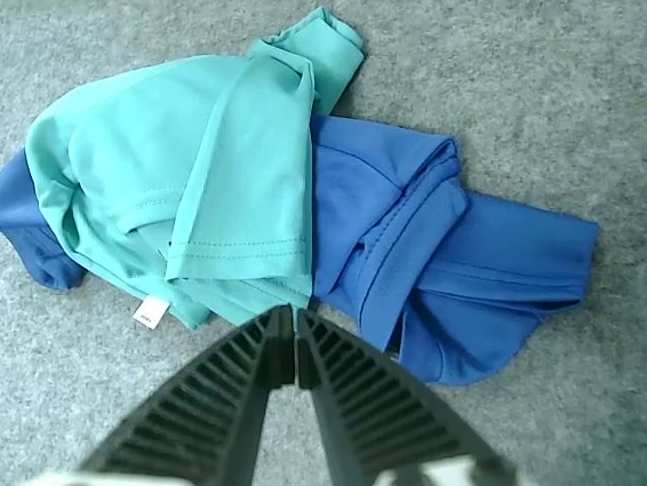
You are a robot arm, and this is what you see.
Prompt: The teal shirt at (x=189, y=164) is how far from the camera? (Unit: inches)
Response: 10.4

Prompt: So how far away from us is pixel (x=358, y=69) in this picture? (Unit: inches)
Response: 11.8

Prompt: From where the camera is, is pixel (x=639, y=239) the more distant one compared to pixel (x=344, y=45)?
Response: no

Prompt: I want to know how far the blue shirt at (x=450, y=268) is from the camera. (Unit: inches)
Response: 9.4

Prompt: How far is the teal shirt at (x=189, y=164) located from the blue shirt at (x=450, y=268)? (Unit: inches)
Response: 5.5

